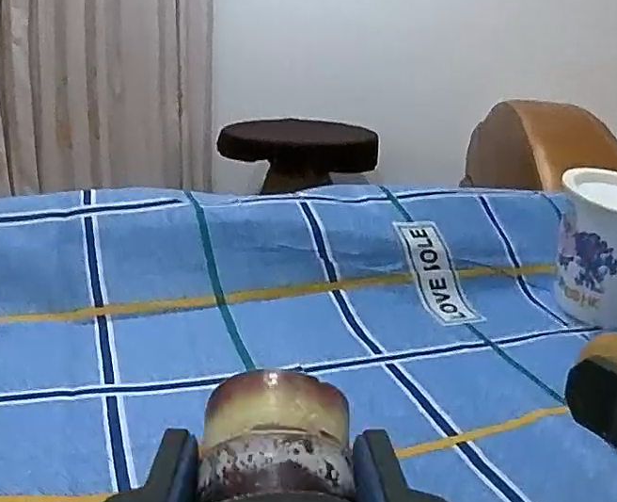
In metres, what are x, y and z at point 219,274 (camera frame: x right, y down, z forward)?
(-0.058, 0.015, 0.375)

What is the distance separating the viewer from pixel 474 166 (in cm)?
199.6

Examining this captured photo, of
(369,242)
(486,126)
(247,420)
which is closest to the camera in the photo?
(247,420)

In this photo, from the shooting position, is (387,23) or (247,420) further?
(387,23)

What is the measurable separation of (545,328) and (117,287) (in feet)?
0.948

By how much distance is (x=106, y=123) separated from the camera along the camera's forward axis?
6.068 feet

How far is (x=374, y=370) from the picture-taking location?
0.315 metres

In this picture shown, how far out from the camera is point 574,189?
37.4 cm

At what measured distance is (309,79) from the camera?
2.536 m

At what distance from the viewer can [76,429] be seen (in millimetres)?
247

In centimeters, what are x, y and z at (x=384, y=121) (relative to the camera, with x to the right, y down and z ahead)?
(34.1, -58.1, 253.5)

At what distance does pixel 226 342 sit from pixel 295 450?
23.0cm

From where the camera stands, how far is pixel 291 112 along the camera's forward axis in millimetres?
2600

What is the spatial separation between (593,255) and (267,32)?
2376mm

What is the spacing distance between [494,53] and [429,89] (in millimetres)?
335

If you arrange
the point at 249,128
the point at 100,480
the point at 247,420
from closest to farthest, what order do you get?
the point at 247,420
the point at 100,480
the point at 249,128

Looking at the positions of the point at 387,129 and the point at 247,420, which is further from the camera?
the point at 387,129

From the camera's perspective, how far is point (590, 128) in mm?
1347

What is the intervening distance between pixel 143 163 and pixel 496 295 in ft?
6.260

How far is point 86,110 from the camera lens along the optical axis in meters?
1.679

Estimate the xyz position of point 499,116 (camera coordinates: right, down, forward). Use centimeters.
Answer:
(56.7, -40.2, 161.9)

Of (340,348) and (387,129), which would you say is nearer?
(340,348)

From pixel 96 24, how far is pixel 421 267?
1.676 meters
